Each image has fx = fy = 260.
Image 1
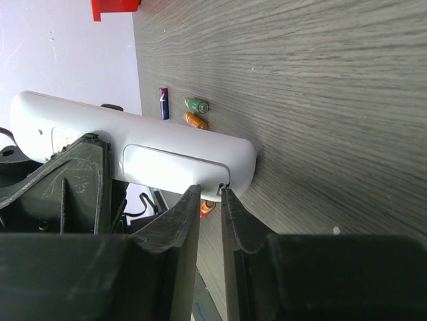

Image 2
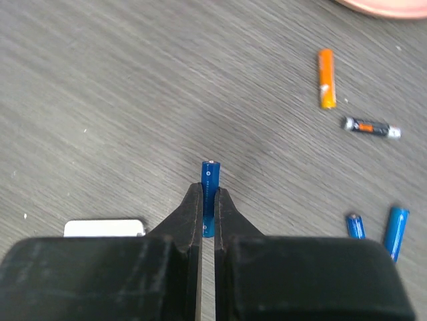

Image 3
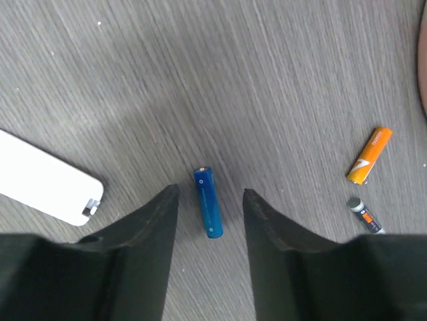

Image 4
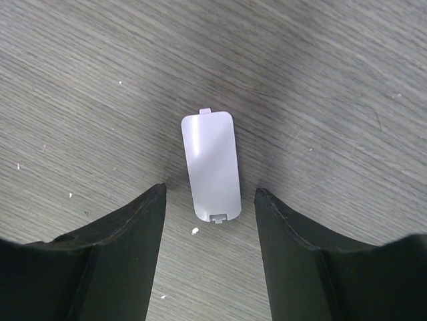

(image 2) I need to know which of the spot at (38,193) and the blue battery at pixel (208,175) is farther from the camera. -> The spot at (38,193), I'd say.
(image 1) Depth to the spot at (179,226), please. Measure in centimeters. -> Its depth is about 9 cm.
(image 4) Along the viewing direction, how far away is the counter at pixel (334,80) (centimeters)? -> It's about 13 cm away.
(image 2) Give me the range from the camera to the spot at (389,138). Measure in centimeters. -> About 20 cm from the camera.
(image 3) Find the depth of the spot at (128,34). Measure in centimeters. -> About 13 cm from the camera.
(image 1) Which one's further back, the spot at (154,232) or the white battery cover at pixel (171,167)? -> the white battery cover at pixel (171,167)
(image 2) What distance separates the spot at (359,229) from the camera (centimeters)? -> About 19 cm.
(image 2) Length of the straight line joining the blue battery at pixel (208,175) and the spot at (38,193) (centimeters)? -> That's roughly 14 cm.
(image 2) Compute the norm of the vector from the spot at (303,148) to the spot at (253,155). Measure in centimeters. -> That's roughly 4 cm.
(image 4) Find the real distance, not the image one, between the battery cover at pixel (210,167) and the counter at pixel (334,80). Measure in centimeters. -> Just about 7 cm.
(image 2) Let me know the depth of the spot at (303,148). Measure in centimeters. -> I'd say 20 cm.
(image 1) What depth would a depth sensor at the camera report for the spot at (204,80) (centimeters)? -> Somewhere near 22 cm.
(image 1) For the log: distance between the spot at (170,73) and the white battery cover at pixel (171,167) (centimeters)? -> The distance is about 21 cm.
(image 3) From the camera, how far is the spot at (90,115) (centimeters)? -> Looks like 13 cm.
